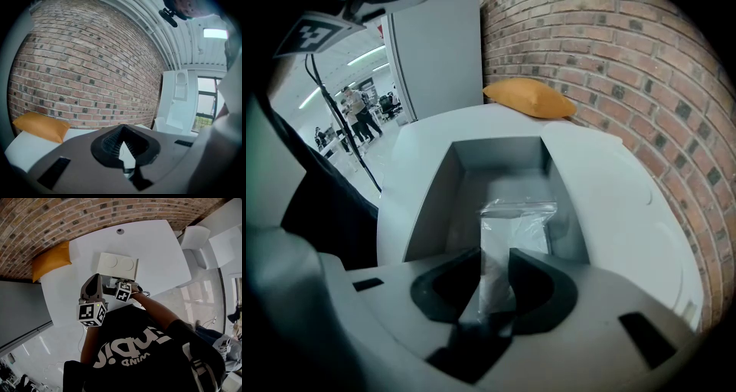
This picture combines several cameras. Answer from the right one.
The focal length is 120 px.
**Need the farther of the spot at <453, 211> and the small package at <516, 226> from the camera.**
spot at <453, 211>

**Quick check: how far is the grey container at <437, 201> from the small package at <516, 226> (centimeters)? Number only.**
8.8

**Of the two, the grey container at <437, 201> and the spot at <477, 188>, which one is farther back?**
spot at <477, 188>

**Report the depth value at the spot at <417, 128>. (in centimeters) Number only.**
33.5

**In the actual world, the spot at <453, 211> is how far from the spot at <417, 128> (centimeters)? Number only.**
38.4

